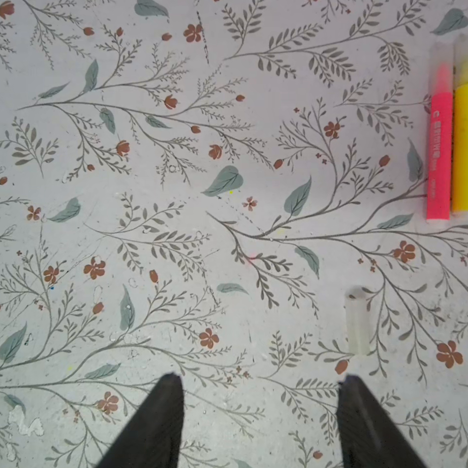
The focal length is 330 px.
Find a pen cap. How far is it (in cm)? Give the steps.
Location: (443, 55)
Endpoints: (439, 93), (442, 42)
Apparent size = sqrt((442 - 439)**2 + (93 - 42)**2) = 51 px
Actual size ~ 4.3 cm
Distance = focal length * actual size / apparent size = 330 * 4.3 / 51 = 27.8 cm
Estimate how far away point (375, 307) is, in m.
0.25
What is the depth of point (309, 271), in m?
0.26
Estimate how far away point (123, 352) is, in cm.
25.5
